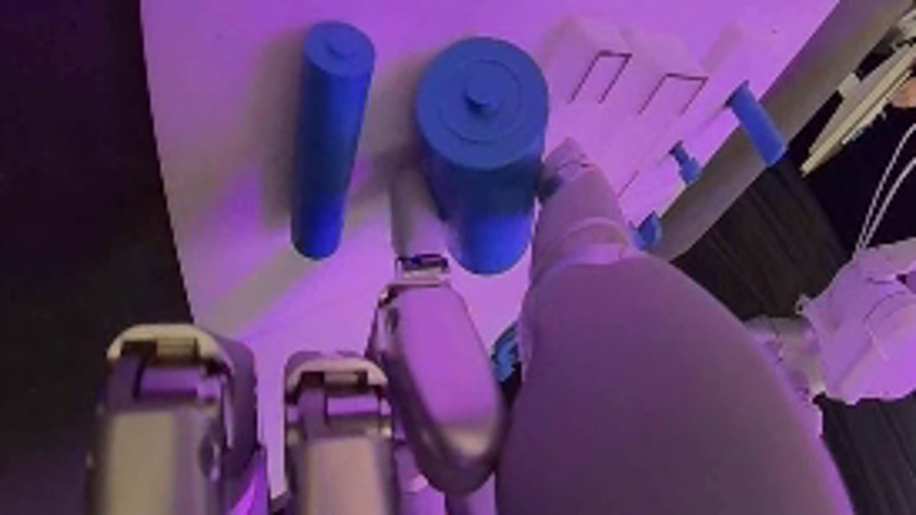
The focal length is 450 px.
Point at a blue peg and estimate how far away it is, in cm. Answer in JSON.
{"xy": [332, 138], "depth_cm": 8.7}
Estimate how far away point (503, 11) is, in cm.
11.1
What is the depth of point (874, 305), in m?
0.316
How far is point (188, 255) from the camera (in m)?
0.101
